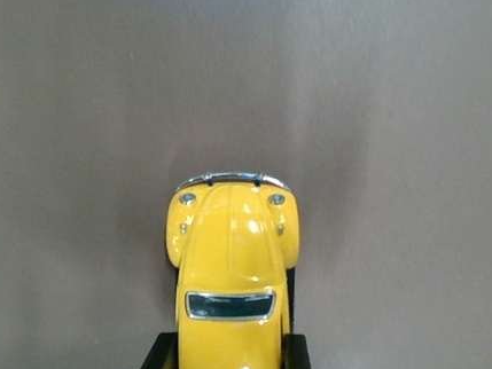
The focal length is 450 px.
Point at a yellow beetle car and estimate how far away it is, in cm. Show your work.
Pixel: (233, 220)
Opposite edges: (177, 315), (290, 315)
Span in the image = 290 − 177 = 113 px
True span ≈ 3.7 cm
Distance = focal length × true span / span in the image = 450 × 3.7 / 113 = 14.7 cm
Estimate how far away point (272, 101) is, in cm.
16.2
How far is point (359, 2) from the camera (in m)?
0.16
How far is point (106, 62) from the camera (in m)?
0.16
